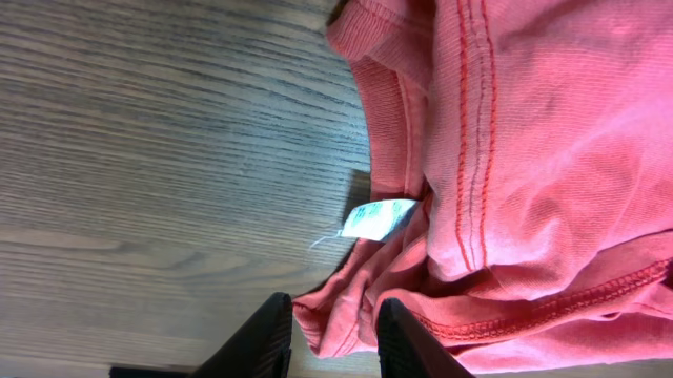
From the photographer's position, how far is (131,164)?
5.67 inches

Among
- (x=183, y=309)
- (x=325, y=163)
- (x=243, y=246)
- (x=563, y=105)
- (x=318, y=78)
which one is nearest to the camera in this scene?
(x=563, y=105)

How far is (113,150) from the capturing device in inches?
5.49

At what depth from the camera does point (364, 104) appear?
122 mm

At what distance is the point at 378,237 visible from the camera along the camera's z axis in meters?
0.167

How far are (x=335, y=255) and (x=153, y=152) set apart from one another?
0.331ft

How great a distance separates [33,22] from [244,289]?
6.29 inches

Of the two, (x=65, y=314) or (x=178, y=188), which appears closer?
(x=178, y=188)

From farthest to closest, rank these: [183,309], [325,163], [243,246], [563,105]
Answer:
1. [183,309]
2. [243,246]
3. [325,163]
4. [563,105]

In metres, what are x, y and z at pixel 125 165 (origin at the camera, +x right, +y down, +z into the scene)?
(-0.090, -0.011, 0.145)

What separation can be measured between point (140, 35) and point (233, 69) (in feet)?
0.098

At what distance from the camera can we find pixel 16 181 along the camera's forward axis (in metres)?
0.153

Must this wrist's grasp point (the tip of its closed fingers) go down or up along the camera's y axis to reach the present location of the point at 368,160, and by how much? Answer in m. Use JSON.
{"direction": "up", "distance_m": 0.046}

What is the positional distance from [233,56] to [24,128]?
0.309 feet

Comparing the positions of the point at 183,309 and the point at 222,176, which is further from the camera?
the point at 183,309

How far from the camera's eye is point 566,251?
0.410 feet

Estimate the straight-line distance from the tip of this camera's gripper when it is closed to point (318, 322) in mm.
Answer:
132

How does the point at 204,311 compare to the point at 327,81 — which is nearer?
the point at 327,81

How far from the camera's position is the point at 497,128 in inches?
3.80

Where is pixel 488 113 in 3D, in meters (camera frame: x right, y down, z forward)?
(0.042, -0.021, 0.095)

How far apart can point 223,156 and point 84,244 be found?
110 millimetres

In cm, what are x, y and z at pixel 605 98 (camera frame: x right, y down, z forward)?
(7.4, -2.5, 9.3)

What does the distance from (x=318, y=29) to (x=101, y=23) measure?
6.7 cm

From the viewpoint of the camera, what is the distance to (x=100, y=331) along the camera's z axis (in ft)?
0.861

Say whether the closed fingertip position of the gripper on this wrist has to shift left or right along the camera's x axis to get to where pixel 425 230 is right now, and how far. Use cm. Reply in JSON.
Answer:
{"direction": "right", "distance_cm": 3.8}

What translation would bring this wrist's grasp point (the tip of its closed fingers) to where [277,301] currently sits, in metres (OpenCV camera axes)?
(-0.014, -0.006, -0.010)

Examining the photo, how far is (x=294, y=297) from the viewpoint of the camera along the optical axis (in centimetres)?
21.7
